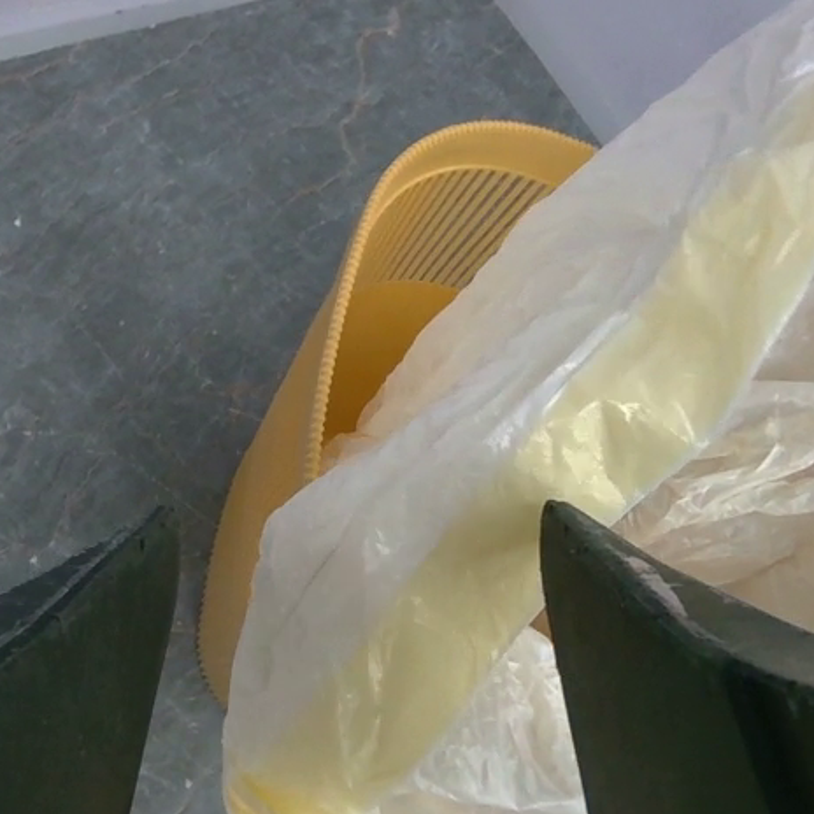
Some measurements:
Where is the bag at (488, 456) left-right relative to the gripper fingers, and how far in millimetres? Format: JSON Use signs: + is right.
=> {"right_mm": 25}
